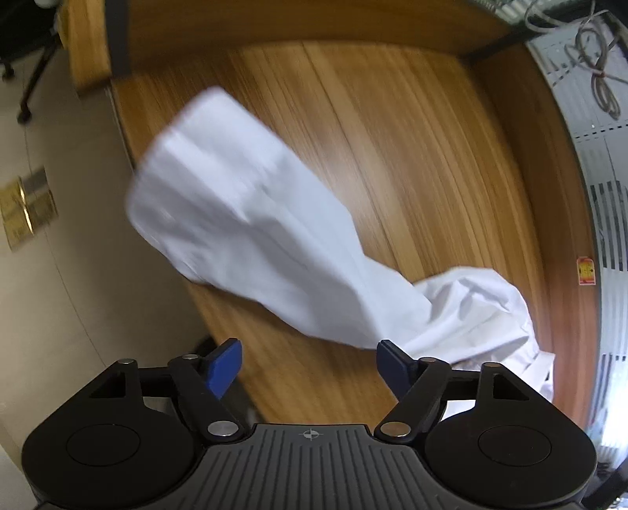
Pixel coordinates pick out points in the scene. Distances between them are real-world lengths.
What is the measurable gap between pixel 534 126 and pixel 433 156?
1.004 feet

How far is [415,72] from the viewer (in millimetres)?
300

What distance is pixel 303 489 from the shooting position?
0.04 metres

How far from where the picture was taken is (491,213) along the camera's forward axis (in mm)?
354

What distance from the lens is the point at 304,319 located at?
0.19m

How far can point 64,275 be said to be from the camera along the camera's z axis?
0.58 metres

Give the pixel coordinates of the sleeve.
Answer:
[251, 232]

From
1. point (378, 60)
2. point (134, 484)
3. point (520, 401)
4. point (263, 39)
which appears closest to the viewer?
point (134, 484)

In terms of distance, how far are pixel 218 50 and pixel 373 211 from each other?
0.20m

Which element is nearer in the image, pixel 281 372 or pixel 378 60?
pixel 281 372

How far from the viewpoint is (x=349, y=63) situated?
0.820ft

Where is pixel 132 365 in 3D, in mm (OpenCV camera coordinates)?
(-63, 34, 82)

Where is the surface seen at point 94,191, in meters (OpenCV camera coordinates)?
(-0.623, -0.210, 0.633)

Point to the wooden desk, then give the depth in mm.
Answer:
(412, 157), 279 mm

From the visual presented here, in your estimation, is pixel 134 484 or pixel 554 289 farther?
pixel 554 289

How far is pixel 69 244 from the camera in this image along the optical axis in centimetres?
59.0

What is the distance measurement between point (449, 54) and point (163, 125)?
0.45 meters

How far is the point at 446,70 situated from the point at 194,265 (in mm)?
444

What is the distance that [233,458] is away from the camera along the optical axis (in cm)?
4.8
